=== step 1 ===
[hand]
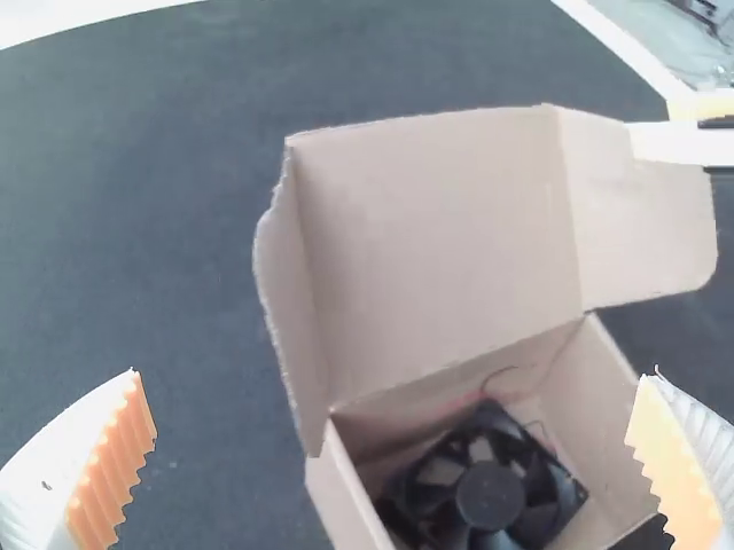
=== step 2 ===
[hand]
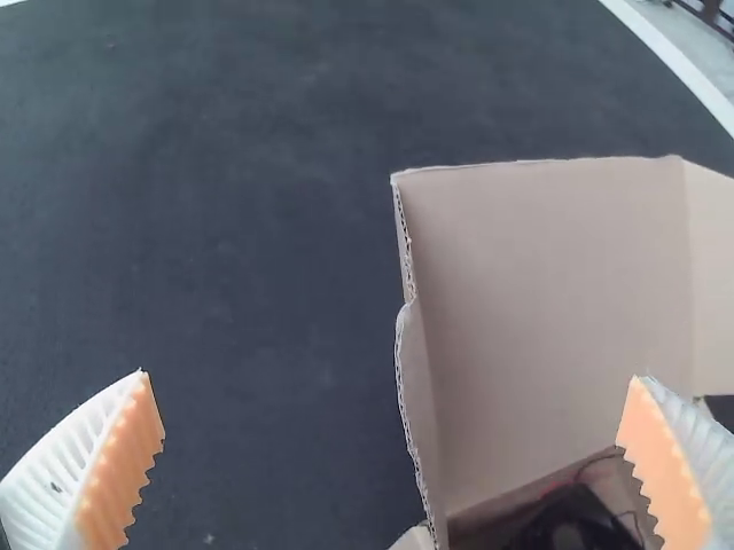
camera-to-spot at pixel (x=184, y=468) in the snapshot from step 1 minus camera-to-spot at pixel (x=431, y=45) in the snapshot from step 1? -39.3 centimeters, approximately.
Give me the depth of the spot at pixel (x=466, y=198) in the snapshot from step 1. Around 31.9 centimeters.
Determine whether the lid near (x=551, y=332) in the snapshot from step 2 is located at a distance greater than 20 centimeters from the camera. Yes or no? yes
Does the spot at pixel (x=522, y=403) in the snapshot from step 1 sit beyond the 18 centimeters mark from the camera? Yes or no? yes
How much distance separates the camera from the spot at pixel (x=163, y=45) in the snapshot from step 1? Close to 64.8 centimeters.
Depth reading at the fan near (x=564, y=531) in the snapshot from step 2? 30.3 centimeters or so.
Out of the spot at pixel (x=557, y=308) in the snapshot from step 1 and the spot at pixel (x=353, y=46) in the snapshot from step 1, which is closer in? Closer: the spot at pixel (x=557, y=308) in the snapshot from step 1
